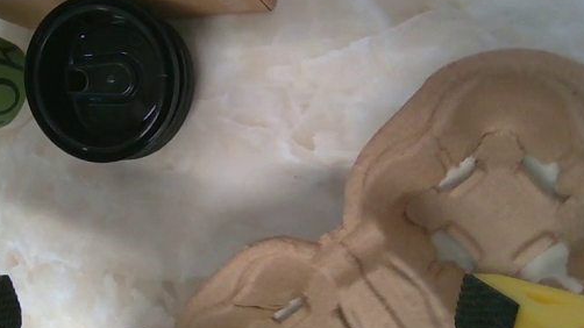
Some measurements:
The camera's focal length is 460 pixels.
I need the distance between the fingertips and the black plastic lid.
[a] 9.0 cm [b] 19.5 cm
[b] 19.5 cm
